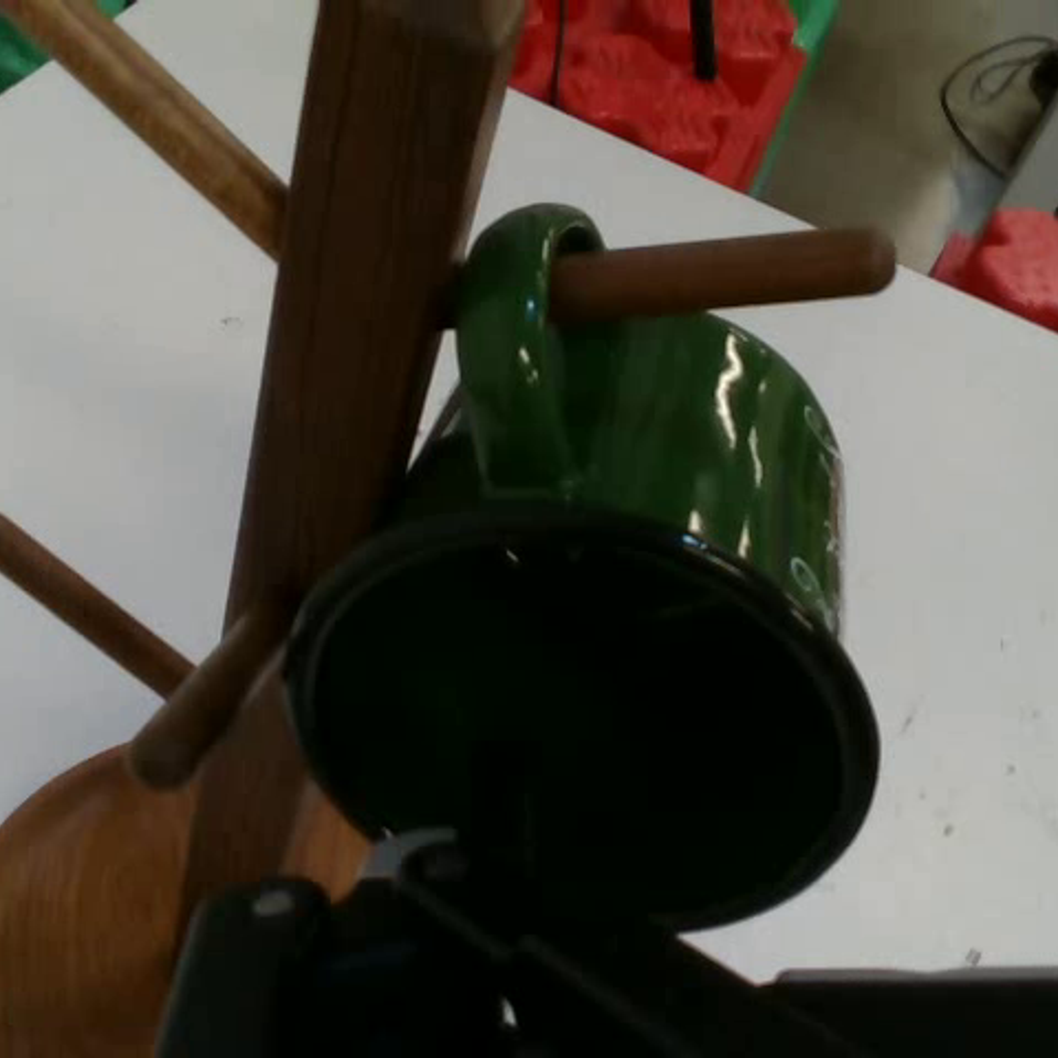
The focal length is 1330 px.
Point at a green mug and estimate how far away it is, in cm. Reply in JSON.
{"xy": [580, 666], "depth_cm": 23.3}
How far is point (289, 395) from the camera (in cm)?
20.4
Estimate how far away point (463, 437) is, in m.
0.210
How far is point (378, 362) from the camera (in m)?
0.196
